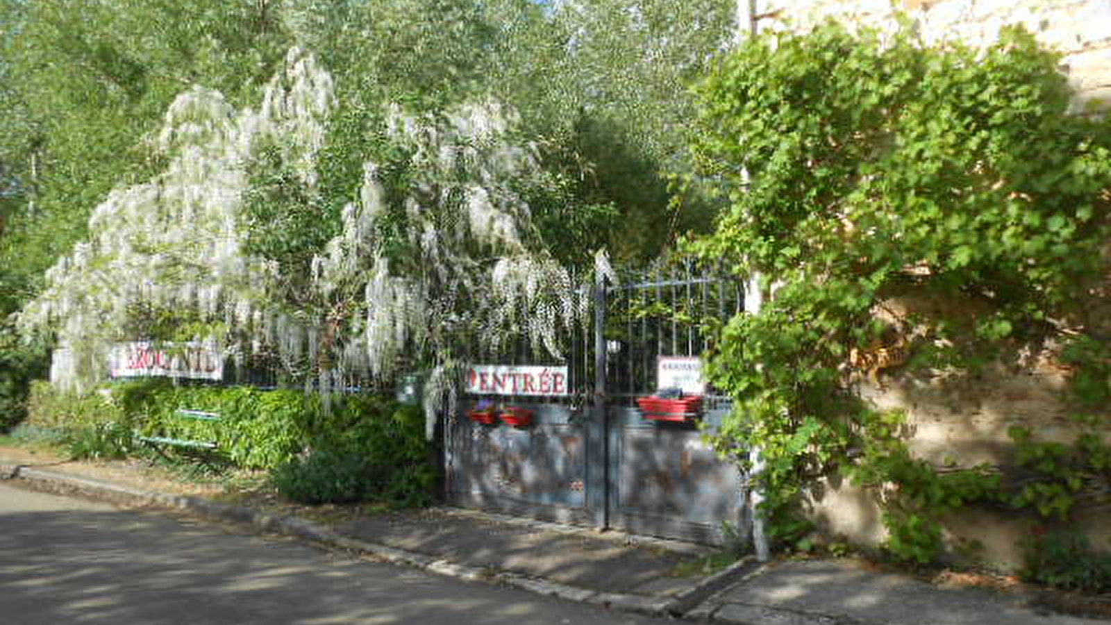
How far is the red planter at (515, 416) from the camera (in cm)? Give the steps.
Edges: (499, 415), (534, 419)
Physical size ≈ 36.1 cm
Size in the image = √((534 - 499)² + (419 - 415)²) = 35 px
Focal length ≈ 880 px
Depth = focal length × physical size / size in the image = 880 × 36.1 / 35 = 907.7 cm
